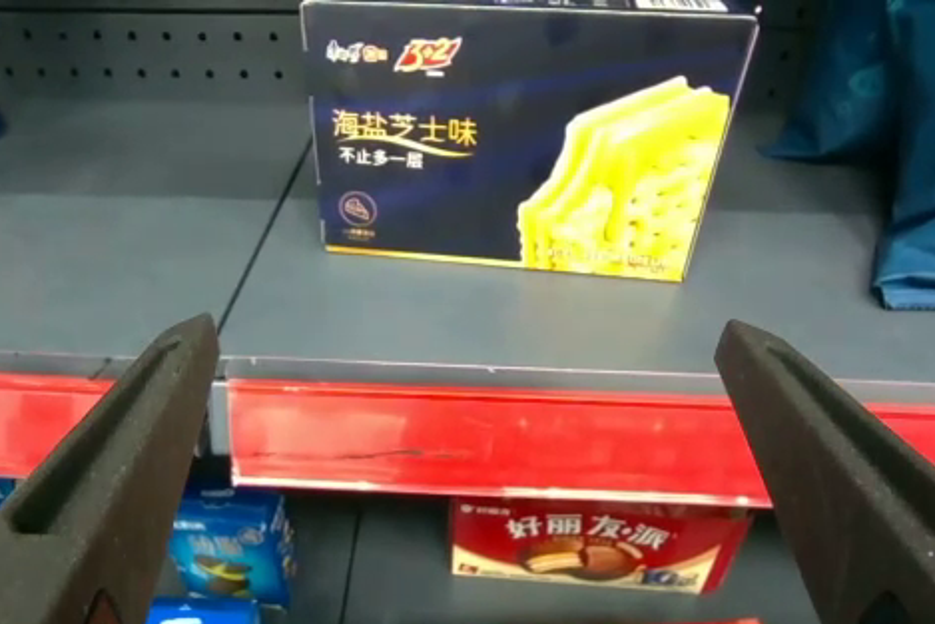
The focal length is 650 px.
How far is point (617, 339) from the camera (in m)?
0.264
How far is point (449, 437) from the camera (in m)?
0.246
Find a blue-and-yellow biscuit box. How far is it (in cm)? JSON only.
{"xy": [523, 116], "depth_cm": 28.8}
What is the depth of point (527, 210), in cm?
30.7
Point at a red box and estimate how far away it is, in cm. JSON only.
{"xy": [569, 541], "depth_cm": 60.2}
